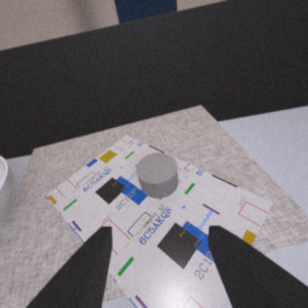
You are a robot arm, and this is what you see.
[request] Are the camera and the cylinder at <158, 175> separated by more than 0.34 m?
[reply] no
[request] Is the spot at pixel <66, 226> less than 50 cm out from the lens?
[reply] yes
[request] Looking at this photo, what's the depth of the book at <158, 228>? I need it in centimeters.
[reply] Looks like 19.5 cm.
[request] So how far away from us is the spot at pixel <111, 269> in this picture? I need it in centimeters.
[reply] It's 17.2 cm away.
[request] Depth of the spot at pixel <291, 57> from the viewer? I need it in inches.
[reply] Looks like 25.1 in.
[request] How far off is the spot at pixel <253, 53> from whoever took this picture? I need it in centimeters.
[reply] I'd say 61.4 cm.
